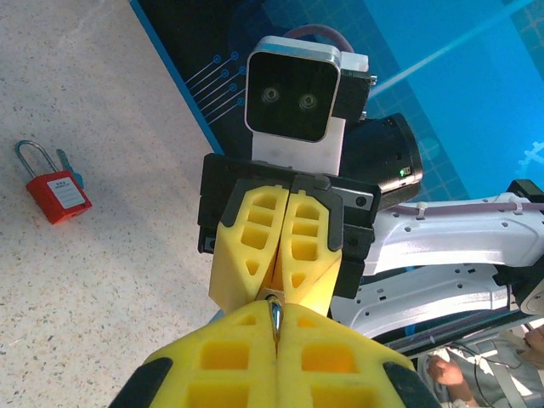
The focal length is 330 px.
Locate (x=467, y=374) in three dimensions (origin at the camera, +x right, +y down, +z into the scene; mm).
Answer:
(437, 383, 734)

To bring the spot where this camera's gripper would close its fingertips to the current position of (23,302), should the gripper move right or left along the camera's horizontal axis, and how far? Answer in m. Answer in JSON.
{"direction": "left", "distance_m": 0.203}

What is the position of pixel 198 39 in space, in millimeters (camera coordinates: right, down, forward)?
(-167, -374, 749)

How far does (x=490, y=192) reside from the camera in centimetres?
64.6

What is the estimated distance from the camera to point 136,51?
0.628m

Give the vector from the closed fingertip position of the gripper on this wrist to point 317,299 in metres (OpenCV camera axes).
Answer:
(0.016, 0.002, 0.031)

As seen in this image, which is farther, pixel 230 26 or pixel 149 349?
pixel 230 26

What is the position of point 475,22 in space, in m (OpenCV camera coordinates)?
(0.370, -0.329, 0.595)

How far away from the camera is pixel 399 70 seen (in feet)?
2.120

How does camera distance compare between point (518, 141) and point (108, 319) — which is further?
point (518, 141)

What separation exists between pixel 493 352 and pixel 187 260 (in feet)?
2.171

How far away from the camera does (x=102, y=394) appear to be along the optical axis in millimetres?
284

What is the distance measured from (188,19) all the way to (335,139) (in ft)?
2.360

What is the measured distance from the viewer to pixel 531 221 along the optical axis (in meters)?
0.309

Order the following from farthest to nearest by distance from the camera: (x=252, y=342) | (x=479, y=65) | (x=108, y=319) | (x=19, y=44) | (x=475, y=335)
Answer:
(x=475, y=335) → (x=479, y=65) → (x=19, y=44) → (x=108, y=319) → (x=252, y=342)

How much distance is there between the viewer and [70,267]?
12.40 inches

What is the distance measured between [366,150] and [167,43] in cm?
70.5

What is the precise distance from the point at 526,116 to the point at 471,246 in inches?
17.74

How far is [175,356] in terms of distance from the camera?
6.4 cm

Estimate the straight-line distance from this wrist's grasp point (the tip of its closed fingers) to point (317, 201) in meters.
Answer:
0.075

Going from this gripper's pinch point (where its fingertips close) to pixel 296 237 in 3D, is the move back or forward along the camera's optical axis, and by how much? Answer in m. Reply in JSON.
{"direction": "forward", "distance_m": 0.043}

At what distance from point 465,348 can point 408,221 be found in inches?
22.17

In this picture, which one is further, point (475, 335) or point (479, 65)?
point (475, 335)

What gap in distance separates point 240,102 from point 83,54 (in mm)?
336

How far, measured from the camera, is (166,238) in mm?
453

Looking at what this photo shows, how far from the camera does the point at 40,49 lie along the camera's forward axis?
41.5 centimetres

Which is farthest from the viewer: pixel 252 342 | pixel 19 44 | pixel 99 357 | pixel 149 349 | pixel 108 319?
pixel 19 44
